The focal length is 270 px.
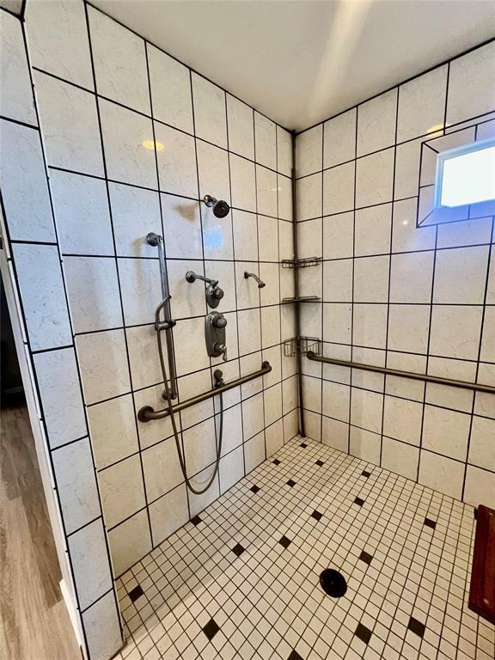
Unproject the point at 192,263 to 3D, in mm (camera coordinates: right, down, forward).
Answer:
(-247, -302, 1213)

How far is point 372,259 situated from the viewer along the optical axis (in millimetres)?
1475

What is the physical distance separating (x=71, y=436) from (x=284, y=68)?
5.27 feet

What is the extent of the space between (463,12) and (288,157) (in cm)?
90

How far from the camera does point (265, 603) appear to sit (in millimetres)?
972

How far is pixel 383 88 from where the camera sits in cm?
131

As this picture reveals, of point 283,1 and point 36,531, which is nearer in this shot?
point 283,1

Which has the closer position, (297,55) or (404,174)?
(297,55)

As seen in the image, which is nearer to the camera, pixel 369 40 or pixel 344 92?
pixel 369 40

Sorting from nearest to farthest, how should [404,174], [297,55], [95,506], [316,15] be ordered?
[95,506] < [316,15] < [297,55] < [404,174]

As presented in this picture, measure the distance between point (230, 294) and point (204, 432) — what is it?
2.36 feet

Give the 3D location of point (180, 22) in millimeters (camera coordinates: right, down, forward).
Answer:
(-232, -1072, 934)

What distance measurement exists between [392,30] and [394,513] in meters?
2.05

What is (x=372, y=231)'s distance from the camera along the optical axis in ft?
4.76

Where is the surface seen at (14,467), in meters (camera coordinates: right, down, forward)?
(-1.78, 1.05, 2.04)

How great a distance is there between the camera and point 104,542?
802mm

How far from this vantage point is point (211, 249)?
4.22ft

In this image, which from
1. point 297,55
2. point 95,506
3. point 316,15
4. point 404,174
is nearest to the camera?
point 95,506

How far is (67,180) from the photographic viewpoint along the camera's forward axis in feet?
2.80

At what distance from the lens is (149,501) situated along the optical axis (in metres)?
1.17

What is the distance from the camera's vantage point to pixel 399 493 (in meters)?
1.44

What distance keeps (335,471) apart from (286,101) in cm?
208

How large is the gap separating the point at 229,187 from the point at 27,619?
6.41ft
